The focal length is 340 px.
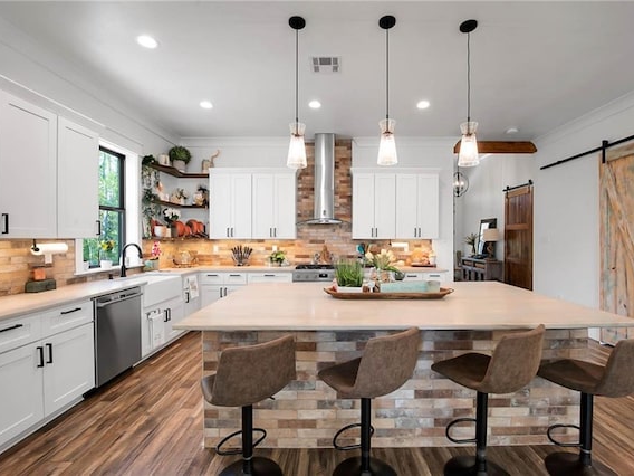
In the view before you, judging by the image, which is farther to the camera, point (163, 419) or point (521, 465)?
point (163, 419)

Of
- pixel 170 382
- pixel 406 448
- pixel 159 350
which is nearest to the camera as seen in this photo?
pixel 406 448

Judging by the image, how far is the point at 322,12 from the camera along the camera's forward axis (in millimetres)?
2435

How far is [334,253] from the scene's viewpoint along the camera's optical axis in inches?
221

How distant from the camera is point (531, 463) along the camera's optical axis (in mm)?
1980

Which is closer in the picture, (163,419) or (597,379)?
(597,379)

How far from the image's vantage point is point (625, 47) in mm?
2748

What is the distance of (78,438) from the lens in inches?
94.3

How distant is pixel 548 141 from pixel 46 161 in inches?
251

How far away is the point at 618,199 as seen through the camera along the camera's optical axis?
12.7 ft

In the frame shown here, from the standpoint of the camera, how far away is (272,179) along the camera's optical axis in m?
5.33

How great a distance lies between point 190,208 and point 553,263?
591cm

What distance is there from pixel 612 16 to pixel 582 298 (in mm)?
3685

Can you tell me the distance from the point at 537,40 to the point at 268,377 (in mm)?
3249

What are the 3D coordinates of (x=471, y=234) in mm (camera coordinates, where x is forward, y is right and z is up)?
(8640, 4083, 102)

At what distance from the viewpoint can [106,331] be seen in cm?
309

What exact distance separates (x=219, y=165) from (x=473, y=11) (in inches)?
170

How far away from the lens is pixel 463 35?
264 centimetres

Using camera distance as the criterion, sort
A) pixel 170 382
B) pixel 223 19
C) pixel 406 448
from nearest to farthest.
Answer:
pixel 406 448 < pixel 223 19 < pixel 170 382

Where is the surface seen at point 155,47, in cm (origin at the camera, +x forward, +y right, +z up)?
(294, -137, 163)

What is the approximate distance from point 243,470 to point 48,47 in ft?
12.1

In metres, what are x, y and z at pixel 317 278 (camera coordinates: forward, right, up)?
(4.93, 0.02, -0.60)

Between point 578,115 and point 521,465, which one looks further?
point 578,115
